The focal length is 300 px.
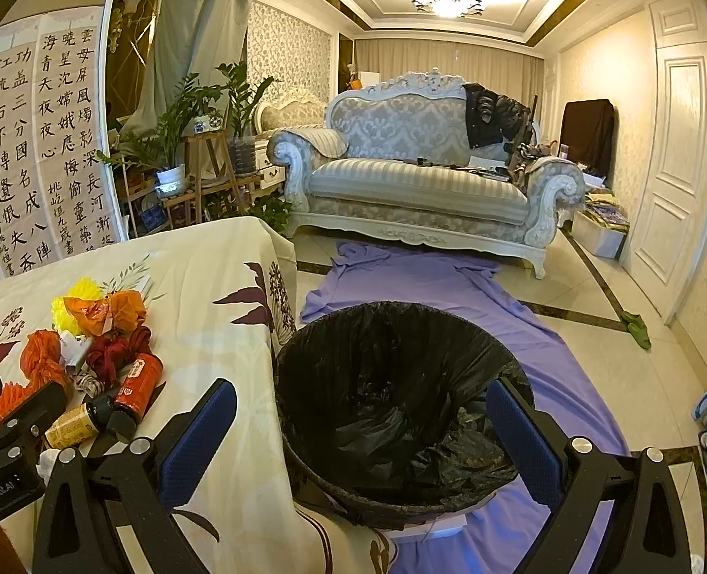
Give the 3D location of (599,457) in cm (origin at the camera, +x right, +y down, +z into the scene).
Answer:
(6.4, 4.4, 5.0)

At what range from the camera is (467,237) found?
1.61m

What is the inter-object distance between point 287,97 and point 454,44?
349.1cm

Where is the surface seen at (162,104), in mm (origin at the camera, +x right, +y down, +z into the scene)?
(-1018, -977, 1158)

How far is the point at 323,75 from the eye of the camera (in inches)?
154.77

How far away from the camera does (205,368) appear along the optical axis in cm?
20.8

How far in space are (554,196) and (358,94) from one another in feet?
5.52

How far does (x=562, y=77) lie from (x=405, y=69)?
111.97 inches

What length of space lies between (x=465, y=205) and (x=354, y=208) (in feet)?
2.09

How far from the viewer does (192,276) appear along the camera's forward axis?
1.067 feet

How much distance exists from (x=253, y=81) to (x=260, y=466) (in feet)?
11.86

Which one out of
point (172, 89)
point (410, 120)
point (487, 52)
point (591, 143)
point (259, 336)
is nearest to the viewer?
point (259, 336)

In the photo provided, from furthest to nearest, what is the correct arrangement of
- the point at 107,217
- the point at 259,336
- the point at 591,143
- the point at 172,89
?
1. the point at 591,143
2. the point at 172,89
3. the point at 107,217
4. the point at 259,336

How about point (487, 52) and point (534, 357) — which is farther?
point (487, 52)

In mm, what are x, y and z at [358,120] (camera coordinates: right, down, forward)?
(31, -1268, 2061)

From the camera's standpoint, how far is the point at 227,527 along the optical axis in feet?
0.36

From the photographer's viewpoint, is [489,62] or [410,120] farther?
[489,62]

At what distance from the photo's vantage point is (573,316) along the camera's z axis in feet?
4.13

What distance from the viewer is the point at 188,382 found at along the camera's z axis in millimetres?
195

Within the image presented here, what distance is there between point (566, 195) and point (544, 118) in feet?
12.96

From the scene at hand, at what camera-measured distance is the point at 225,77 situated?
3.882ft

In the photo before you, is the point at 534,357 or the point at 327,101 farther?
the point at 327,101

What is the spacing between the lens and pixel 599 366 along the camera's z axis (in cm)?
95.9
